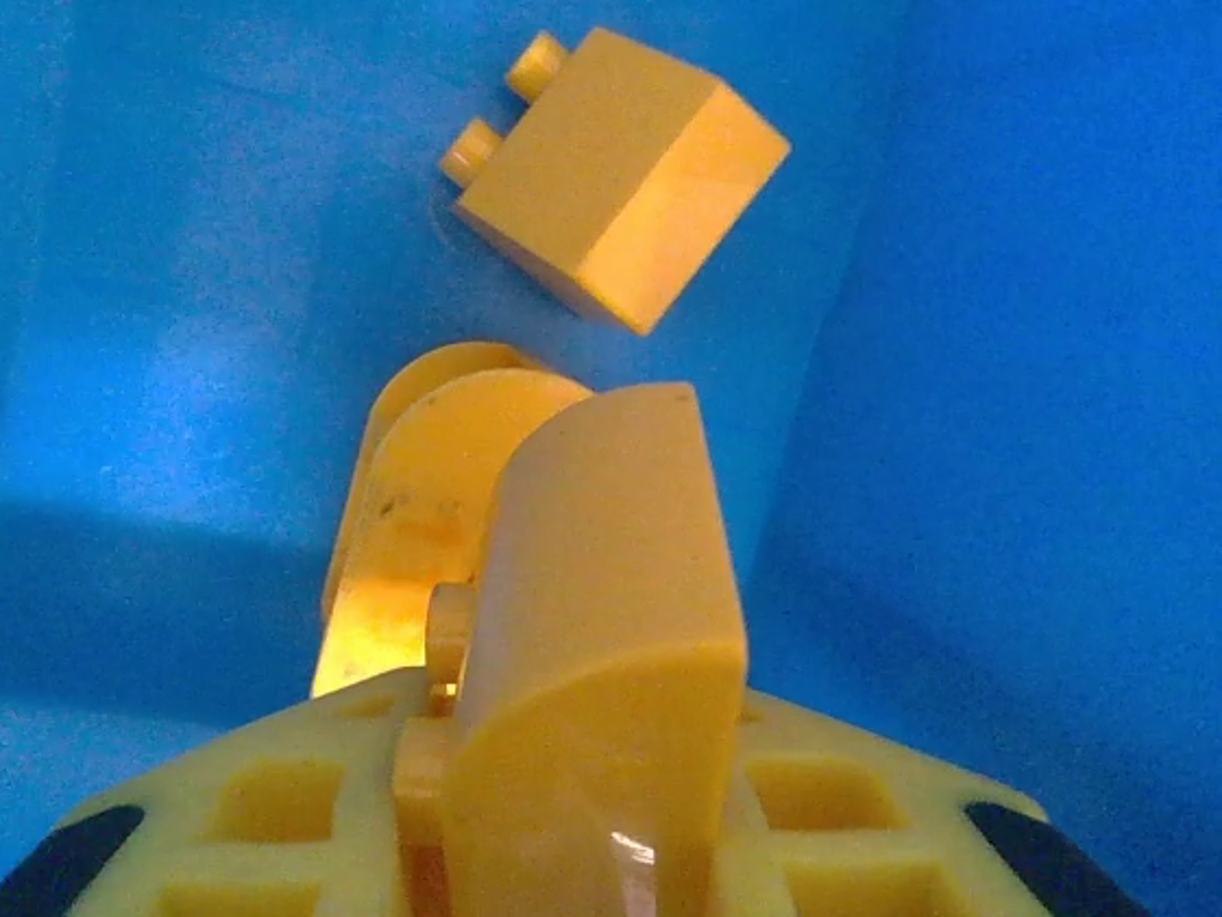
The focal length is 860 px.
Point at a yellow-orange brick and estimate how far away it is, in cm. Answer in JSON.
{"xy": [619, 179], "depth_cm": 10.7}
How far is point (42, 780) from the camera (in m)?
0.13
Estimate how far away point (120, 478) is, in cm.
13.3
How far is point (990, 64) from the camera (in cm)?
12.3
